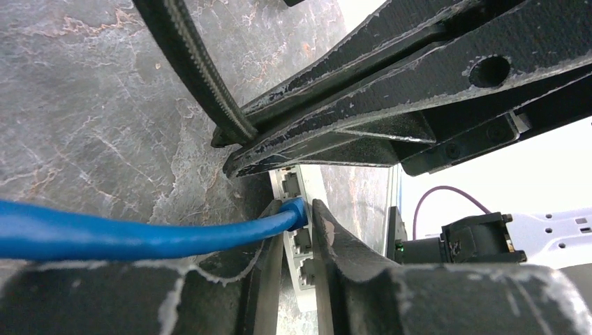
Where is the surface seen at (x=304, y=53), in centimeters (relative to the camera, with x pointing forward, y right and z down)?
(31.3, 0.4, -12.0)

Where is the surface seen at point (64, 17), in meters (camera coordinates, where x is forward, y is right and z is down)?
(0.106, -0.084, -0.053)

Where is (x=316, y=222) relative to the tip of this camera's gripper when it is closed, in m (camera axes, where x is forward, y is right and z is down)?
(-0.037, 0.008, 0.001)

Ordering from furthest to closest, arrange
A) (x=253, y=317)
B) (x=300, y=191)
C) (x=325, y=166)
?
1. (x=325, y=166)
2. (x=300, y=191)
3. (x=253, y=317)

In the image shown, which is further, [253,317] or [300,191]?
[300,191]

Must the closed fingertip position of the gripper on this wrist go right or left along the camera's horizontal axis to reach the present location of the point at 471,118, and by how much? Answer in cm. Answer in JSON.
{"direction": "right", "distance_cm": 6.2}

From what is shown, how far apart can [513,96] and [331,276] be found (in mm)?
80

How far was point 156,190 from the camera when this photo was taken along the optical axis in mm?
123

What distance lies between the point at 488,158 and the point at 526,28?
2.207ft

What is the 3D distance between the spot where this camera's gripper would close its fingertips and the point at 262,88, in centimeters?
10.7

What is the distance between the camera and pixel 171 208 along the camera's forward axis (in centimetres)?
12.7

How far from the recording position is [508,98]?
0.309 ft

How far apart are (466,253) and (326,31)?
1.101 feet

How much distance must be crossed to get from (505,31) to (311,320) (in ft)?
0.636

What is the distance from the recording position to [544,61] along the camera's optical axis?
72mm

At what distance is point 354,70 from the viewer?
0.087 m

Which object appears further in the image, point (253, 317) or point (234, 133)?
point (234, 133)

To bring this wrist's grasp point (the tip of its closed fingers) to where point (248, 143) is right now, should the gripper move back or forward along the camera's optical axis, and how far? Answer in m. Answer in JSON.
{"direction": "back", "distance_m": 0.055}

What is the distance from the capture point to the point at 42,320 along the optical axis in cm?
3.0

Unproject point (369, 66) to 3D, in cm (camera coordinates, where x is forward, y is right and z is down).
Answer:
(8.6, 2.0, -2.9)

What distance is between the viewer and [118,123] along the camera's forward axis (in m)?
0.115

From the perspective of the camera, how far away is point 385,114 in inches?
3.37

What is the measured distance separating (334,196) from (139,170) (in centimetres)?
20.4

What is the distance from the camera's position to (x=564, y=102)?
0.324 ft

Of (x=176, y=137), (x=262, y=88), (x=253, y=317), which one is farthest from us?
(x=262, y=88)

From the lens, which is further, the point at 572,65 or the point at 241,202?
the point at 241,202
